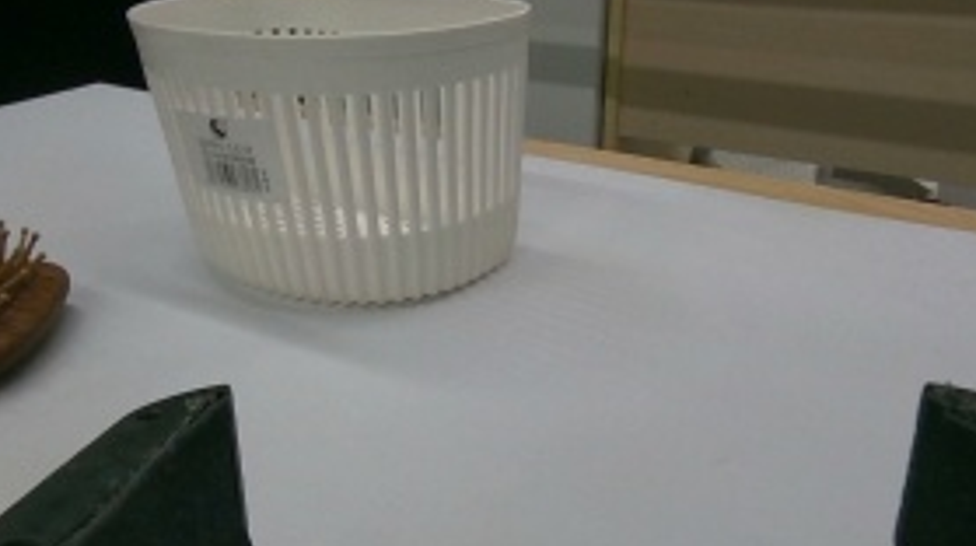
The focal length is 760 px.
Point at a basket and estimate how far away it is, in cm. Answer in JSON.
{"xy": [334, 89], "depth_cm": 24.7}
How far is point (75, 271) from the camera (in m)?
0.331
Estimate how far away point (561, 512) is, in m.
0.203
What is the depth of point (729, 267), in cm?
32.9
